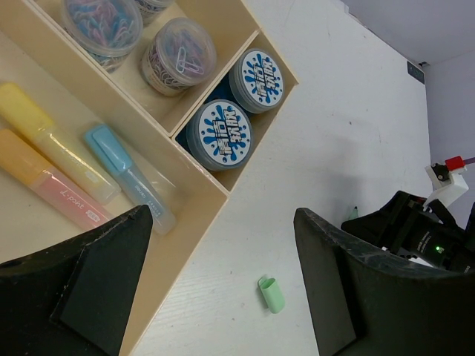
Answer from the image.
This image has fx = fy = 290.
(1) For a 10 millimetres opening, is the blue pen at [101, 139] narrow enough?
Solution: No.
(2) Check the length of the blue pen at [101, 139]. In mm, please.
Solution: 117 millimetres.
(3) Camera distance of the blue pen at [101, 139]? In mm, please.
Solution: 251 millimetres.
